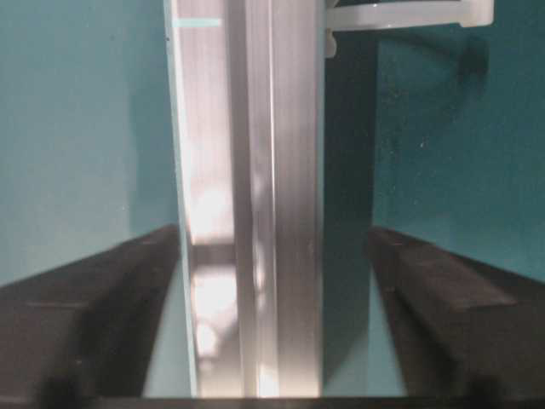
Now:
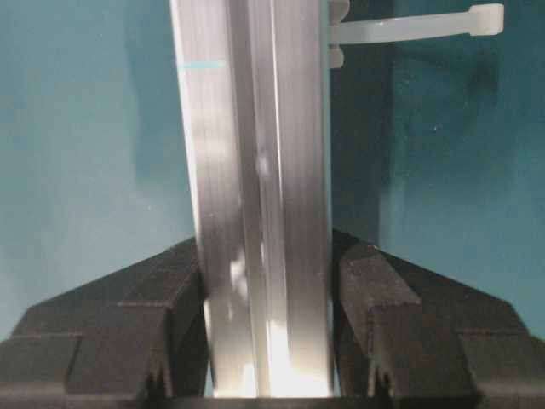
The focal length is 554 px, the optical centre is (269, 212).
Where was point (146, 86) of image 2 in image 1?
[130, 58]
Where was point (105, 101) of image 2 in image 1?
[86, 71]
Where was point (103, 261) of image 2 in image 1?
[71, 243]
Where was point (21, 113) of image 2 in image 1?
out of view
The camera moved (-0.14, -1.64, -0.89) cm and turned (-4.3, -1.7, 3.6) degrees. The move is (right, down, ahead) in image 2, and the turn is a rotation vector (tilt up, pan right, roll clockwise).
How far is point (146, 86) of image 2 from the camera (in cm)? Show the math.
Match in image 1: (130, 58)
Lens distortion: small
Without the rotation = (130, 58) rotated by (4.3, 1.7, -3.6) degrees = (133, 22)
Shift in y = 22 - 86 = -64 px
Pixels from centre = 22 - 212 = -190 px
Depth = (focal length · move down - pixels from centre · move ahead) / shift = (554 · (-1.64) - (-190) · (-0.89)) / (-64) = (-908.56 - 169.1) / (-64) = -1077.66 / (-64) = 16.8 cm
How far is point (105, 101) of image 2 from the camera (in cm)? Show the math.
Match in image 1: (86, 71)
Lens distortion: small
Without the rotation = (86, 71) rotated by (4.3, 1.7, -3.6) degrees = (90, 39)
Shift in y = 39 - 101 = -62 px
Pixels from centre = 39 - 212 = -173 px
Depth = (focal length · move down - pixels from centre · move ahead) / shift = (554 · (-1.64) - (-173) · (-0.89)) / (-62) = (-908.56 - 153.97) / (-62) = -1062.53 / (-62) = 17.1 cm
